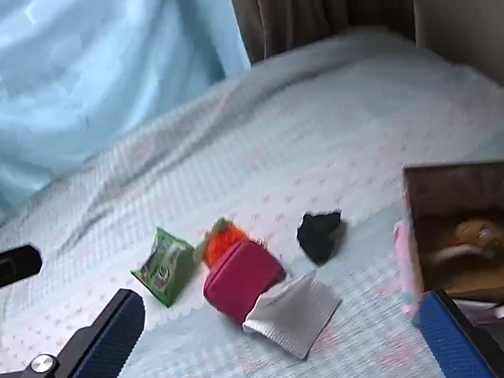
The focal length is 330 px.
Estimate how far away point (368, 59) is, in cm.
72.9
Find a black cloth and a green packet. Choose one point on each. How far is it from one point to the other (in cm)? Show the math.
Black cloth: at (319, 234), depth: about 44.8 cm
Green packet: at (164, 266), depth: about 45.4 cm
Gap in the image plane: about 23.0 cm
Depth gap = 45.4 - 44.8 = 0.6 cm
Distance = sqrt(gap in the image plane^2 + depth gap^2) = sqrt(23.0^2 + 0.6^2) = 23.0 cm
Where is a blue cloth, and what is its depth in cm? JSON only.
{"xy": [57, 51], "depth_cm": 72.1}
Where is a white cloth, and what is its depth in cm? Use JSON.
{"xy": [294, 312], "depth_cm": 37.7}
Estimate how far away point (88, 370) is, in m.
0.07
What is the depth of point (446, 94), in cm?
59.5
